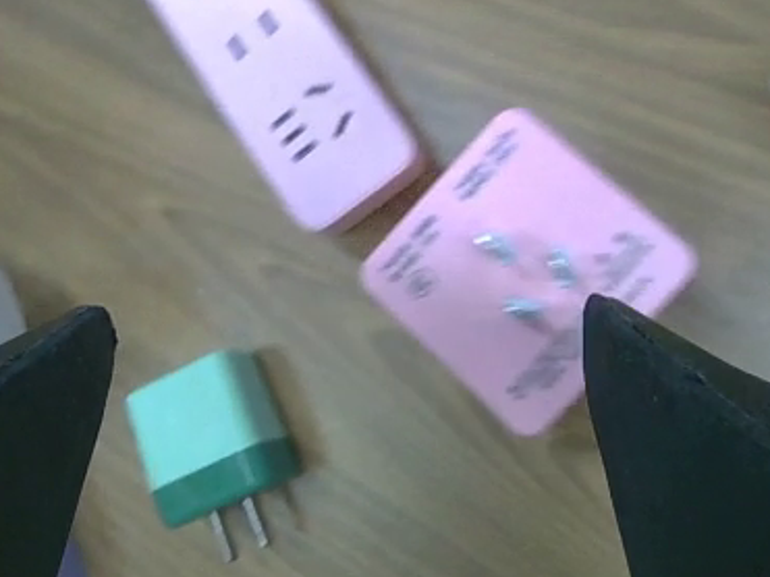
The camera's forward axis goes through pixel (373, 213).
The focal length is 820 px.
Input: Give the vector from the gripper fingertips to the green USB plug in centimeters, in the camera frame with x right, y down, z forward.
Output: (-4.5, 4.9, 10.3)
